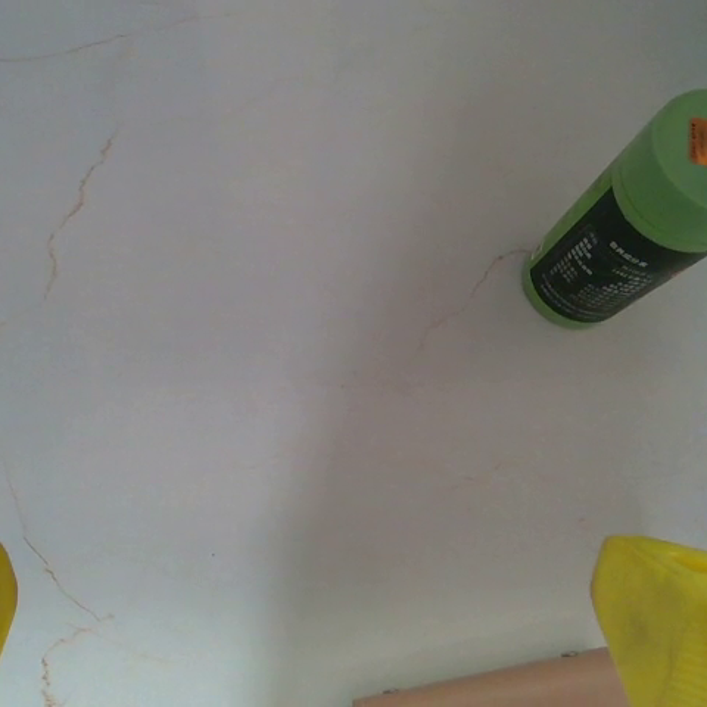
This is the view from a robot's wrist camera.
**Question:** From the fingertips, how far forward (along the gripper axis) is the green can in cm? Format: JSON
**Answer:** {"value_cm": 11.6}

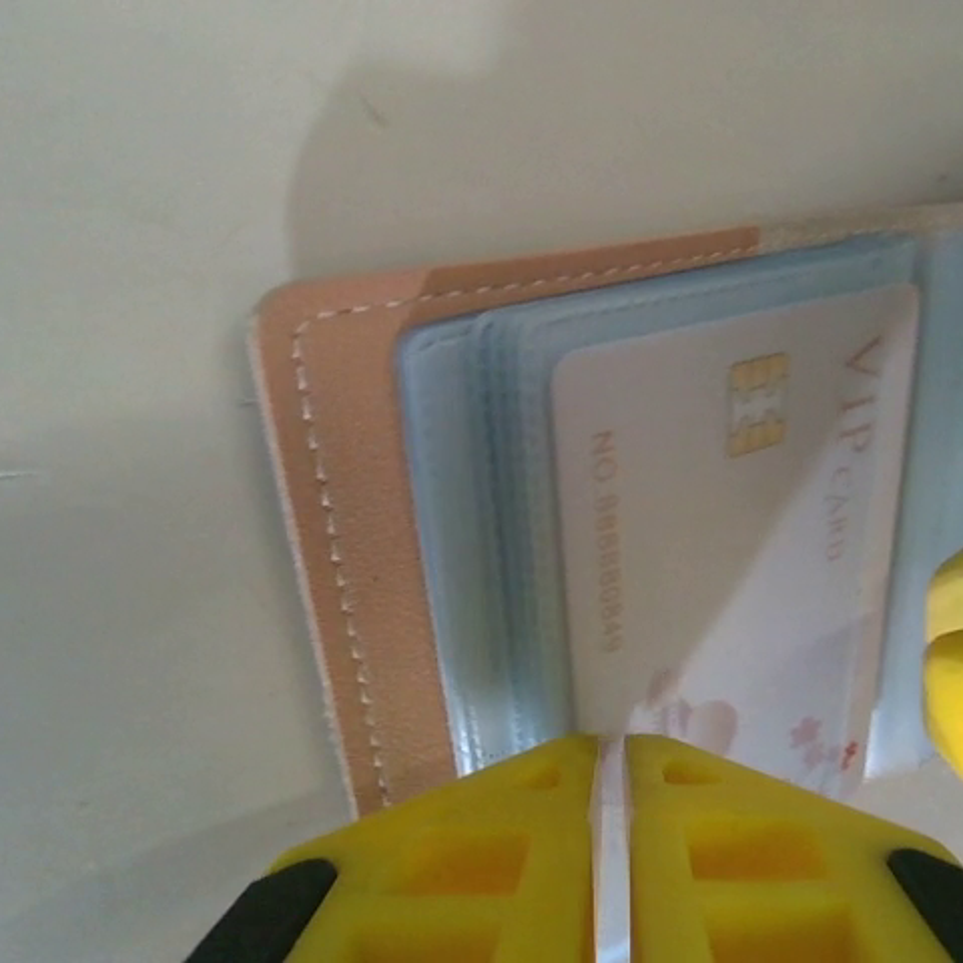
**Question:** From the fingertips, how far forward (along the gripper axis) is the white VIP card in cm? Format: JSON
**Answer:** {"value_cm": 1.4}

